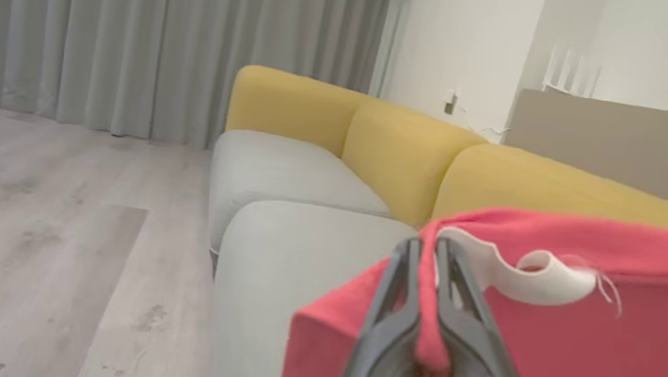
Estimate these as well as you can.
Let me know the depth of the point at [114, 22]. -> 10.2 ft
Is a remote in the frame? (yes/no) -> no
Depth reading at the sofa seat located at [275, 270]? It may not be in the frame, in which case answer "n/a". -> 3.0 ft
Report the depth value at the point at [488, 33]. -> 6.5 ft
